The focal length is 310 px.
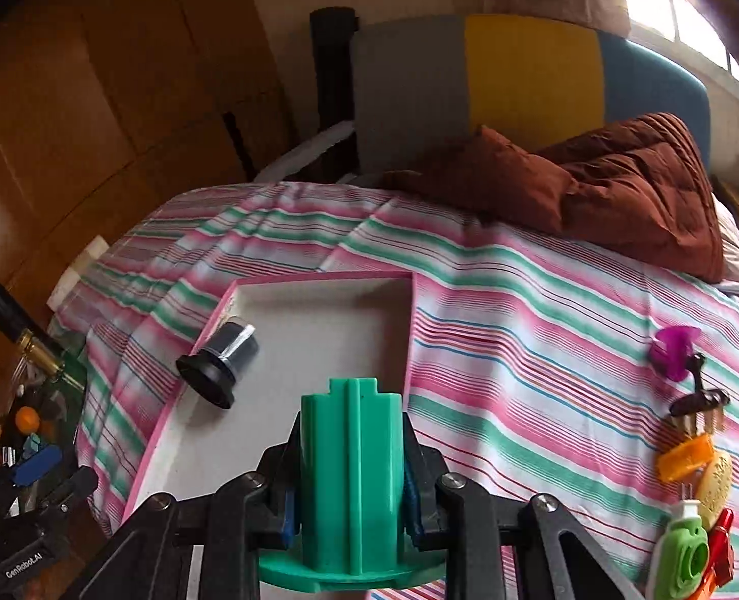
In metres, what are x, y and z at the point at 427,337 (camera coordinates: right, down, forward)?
(0.050, 0.031, 0.262)

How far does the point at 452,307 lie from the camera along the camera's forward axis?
0.279 meters

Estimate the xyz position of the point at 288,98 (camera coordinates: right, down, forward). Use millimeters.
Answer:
(-355, -956, 1208)

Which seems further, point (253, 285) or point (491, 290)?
point (253, 285)

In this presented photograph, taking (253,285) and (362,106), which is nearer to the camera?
(253,285)

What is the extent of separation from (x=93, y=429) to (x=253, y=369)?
226 mm

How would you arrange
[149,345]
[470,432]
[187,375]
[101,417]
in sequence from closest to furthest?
1. [470,432]
2. [187,375]
3. [101,417]
4. [149,345]

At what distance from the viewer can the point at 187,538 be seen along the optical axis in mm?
51

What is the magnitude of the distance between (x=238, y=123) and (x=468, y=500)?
1353 millimetres

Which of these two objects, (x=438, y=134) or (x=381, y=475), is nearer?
(x=381, y=475)

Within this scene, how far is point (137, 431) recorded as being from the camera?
22.8cm

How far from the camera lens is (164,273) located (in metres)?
0.430

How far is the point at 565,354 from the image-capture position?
8.68 inches

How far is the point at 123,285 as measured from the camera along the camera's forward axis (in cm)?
44.4

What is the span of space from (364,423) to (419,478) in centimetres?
2.3

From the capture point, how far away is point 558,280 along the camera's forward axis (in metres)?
0.277

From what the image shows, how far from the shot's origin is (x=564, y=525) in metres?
0.050

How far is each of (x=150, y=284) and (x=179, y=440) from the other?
12.58 inches

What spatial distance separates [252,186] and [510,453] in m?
0.649

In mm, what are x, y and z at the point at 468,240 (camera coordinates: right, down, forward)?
(113, -69, 344)

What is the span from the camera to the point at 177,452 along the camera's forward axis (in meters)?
0.205

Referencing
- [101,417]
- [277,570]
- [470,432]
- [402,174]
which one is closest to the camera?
[277,570]

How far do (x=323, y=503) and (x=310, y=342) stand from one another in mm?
206
